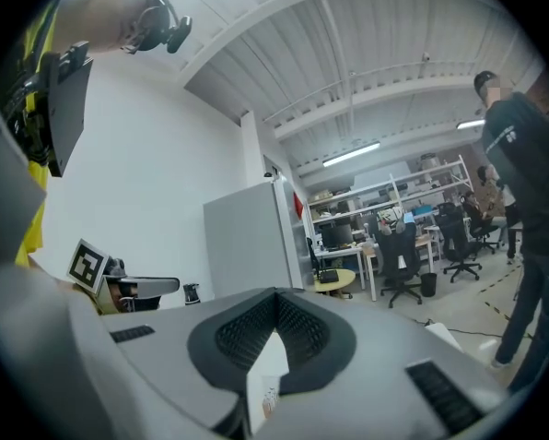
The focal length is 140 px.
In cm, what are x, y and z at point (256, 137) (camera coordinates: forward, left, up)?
(151.5, 21.8, 98.4)

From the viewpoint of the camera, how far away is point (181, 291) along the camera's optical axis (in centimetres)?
68.0

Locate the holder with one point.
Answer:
(265, 390)

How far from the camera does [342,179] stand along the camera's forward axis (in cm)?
353.5

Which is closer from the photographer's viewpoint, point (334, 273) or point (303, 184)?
point (334, 273)

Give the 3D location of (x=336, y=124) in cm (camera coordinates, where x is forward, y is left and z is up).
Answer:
(205.1, -110.0, 168.7)

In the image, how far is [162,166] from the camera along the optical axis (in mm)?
742

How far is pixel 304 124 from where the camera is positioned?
178.5 centimetres

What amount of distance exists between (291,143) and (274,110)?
34.96 inches

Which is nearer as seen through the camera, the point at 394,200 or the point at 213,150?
the point at 213,150

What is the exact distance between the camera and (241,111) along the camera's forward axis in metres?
1.605

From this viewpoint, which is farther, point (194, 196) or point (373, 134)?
point (373, 134)

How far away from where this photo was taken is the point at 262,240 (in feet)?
2.233

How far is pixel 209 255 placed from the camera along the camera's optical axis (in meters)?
0.800

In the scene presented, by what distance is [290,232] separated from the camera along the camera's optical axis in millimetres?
627

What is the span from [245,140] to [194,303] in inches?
68.82

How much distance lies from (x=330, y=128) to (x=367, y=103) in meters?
0.849

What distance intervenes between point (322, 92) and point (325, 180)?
2275mm
